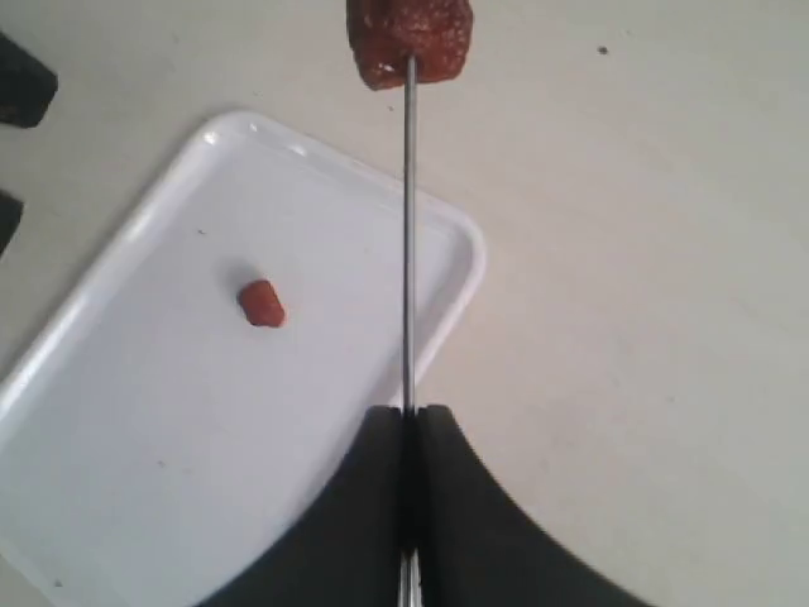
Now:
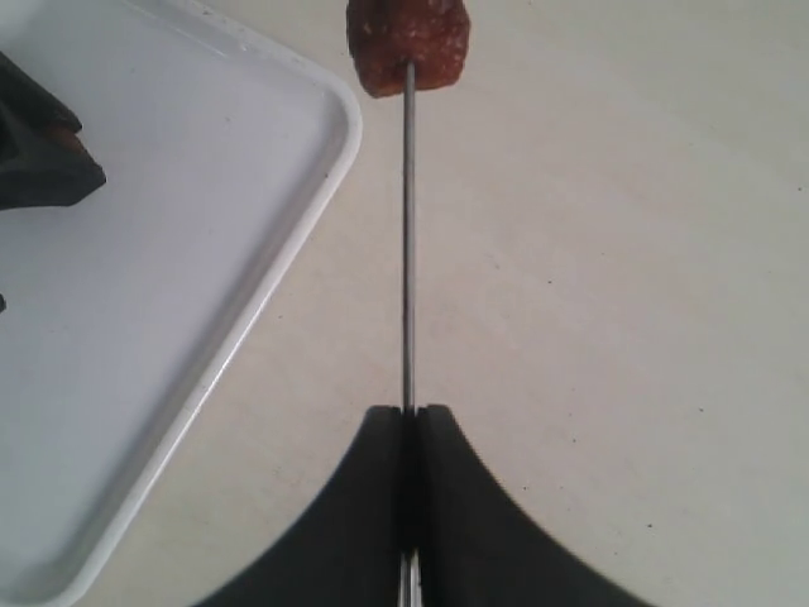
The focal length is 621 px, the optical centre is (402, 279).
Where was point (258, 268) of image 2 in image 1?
[393, 382]
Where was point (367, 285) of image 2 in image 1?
[492, 398]
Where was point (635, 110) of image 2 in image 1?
[747, 232]
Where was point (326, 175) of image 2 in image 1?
[453, 297]
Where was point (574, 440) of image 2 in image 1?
[706, 561]
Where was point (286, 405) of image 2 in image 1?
hidden
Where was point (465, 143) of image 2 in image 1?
[581, 266]
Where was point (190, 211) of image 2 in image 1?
[334, 331]
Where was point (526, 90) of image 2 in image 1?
[637, 216]
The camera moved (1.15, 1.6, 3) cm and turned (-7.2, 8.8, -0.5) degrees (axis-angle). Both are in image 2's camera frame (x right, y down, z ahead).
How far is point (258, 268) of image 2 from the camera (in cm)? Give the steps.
Same point in image 1: (393, 382)
Lens distortion: small
Without the rotation = (393, 382) rotated by (7.2, -8.8, 0.5) degrees = (297, 303)
Shift in x = 297 − 258 = 39 px
Pixels from centre = 297 − 402 = -105 px
Depth = (focal length × move right − pixels from centre × move ahead) ÷ shift = (621 × 1.15 − (-105) × 3) ÷ 39 = (714.15 − (-315)) ÷ 39 = 1029.15 ÷ 39 = 26.4 cm
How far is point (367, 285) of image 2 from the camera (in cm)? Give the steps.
Same point in image 1: (492, 398)
Lens distortion: small
Without the rotation = (492, 398) rotated by (7.2, -8.8, 0.5) degrees = (395, 318)
Shift in y = 318 − 285 = 33 px
Pixels from centre = 318 − 279 = 39 px
Depth = (focal length × move down − pixels from centre × move ahead) ÷ shift = (621 × 1.6 − 39 × 3) ÷ 33 = (993.6 − 117) ÷ 33 = 876.6 ÷ 33 = 26.6 cm
